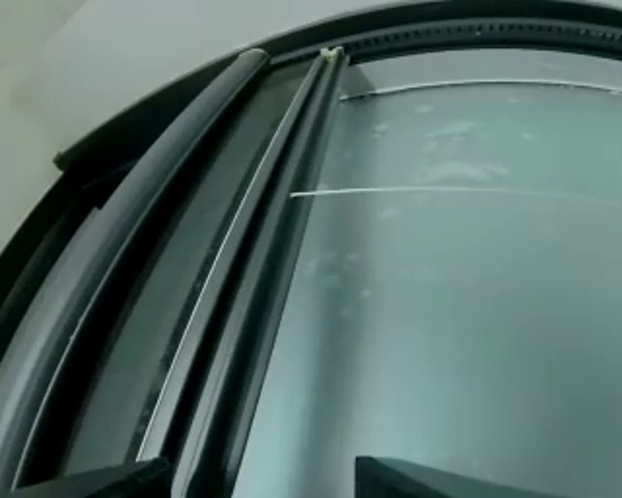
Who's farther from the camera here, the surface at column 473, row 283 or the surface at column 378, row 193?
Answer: The surface at column 378, row 193
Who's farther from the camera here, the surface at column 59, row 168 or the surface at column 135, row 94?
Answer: The surface at column 59, row 168
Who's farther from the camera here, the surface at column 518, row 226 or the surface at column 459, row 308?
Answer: The surface at column 518, row 226
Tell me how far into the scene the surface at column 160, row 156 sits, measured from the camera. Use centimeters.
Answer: 26.5 cm
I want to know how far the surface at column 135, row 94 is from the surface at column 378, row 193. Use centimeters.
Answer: 69.2 cm
